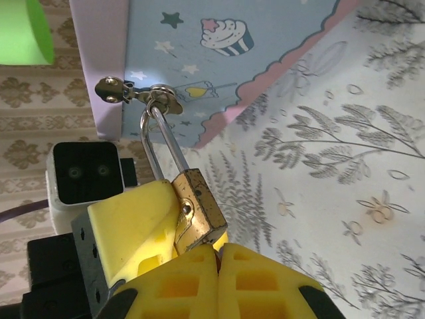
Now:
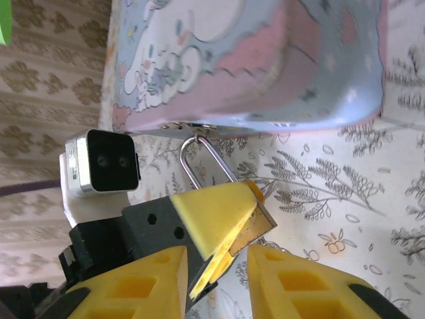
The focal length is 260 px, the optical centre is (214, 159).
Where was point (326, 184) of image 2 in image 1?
[359, 135]
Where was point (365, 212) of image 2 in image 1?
[415, 164]
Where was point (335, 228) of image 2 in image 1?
[377, 191]
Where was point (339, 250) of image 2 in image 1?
[386, 218]
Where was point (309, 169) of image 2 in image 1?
[337, 120]
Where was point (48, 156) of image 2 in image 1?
hidden
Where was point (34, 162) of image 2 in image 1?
hidden
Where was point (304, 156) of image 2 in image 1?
[328, 105]
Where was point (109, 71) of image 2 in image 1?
hidden
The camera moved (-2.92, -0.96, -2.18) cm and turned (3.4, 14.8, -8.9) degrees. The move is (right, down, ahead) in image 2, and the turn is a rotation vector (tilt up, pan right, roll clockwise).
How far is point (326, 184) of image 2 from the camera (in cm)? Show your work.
In image 1: (359, 135)
Lens distortion: small
With the camera's turn undone = (359, 135) rotated by (-3.4, -14.8, 8.9) degrees = (281, 168)
Parallax in x = 281 - 326 = -45 px
Pixels from centre = 281 - 214 = 67 px
Depth = (focal length * move right - pixels from centre * move ahead) / parallax = (260 * (-2.92) - 67 * (-2.18)) / (-45) = (-759.2 - (-146.06)) / (-45) = -613.14 / (-45) = 13.6 cm
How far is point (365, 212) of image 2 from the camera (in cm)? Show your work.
In image 1: (415, 164)
Lens distortion: small
With the camera's turn undone = (415, 164) rotated by (-3.4, -14.8, 8.9) degrees = (321, 200)
Parallax in x = 321 - 365 = -44 px
Pixels from centre = 321 - 214 = 107 px
Depth = (focal length * move right - pixels from centre * move ahead) / parallax = (260 * (-2.92) - 107 * (-2.18)) / (-44) = (-759.2 - (-233.26)) / (-44) = -525.94 / (-44) = 12.0 cm
